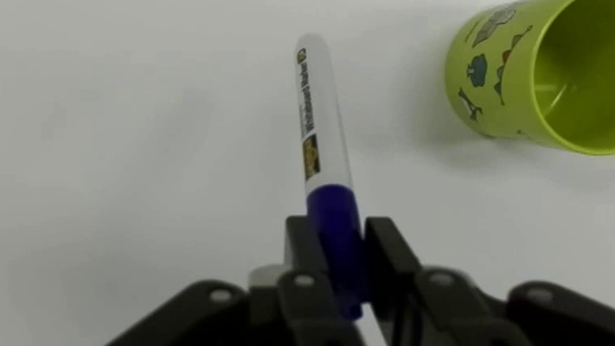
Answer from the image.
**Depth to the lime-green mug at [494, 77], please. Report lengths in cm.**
The lime-green mug at [494, 77] sits about 32.5 cm away.

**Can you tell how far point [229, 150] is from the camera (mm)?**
I'd estimate 361 mm.

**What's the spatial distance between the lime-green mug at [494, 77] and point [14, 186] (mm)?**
Roughly 280 mm in a straight line.

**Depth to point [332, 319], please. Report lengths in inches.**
Roughly 4.2 in.

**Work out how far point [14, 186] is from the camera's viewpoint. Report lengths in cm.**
Roughly 33.8 cm from the viewpoint.

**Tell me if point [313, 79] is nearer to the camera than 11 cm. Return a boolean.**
false

